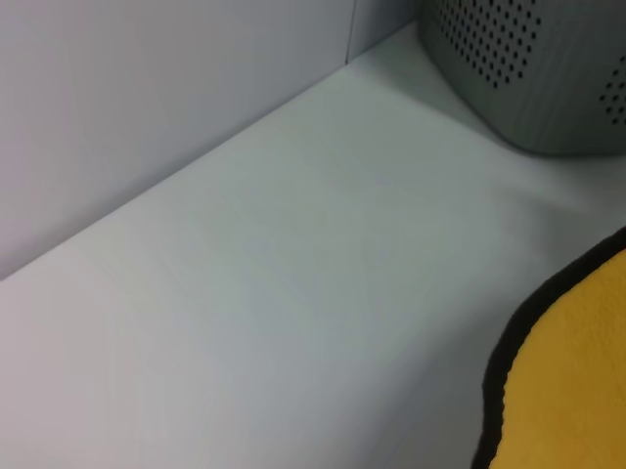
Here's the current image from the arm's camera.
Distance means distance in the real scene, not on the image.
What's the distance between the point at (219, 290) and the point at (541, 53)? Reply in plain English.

The point at (541, 53) lies at a distance from the point at (219, 290) of about 0.253 meters.

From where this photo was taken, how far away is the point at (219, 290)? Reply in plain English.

The distance between the lens and the point at (219, 290) is 0.328 meters.

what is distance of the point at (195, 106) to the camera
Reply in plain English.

The point at (195, 106) lies at roughly 0.376 meters from the camera.

